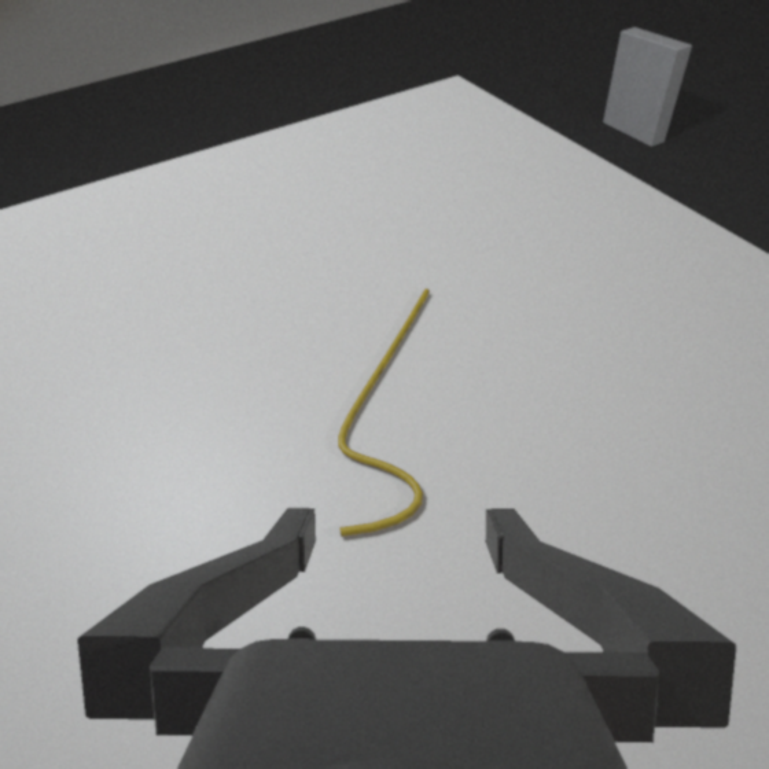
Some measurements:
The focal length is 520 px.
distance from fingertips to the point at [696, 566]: 21.4 cm
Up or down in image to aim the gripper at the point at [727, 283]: Up
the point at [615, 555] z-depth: 29.3 cm
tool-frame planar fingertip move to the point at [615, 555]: Right: 12.3 cm, down: 7.1 cm
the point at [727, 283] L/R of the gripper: Right
